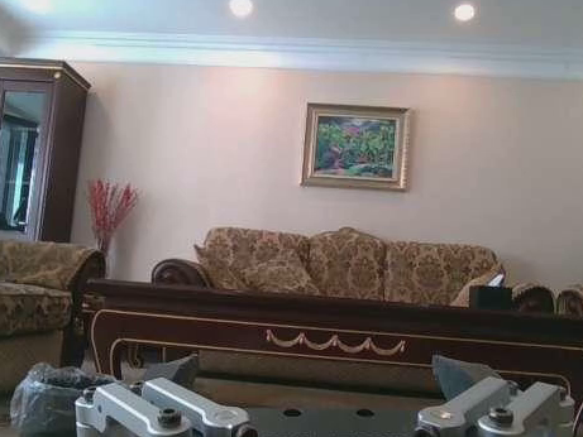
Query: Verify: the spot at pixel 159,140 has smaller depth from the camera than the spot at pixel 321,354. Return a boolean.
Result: false
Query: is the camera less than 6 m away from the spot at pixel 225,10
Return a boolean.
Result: true
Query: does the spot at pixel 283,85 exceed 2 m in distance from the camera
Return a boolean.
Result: true
